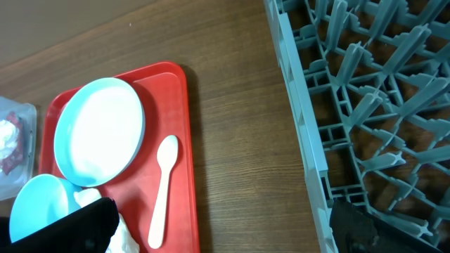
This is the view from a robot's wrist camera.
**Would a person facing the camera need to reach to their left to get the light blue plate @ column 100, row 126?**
no

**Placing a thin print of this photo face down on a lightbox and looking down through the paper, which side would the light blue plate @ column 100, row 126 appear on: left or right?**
right

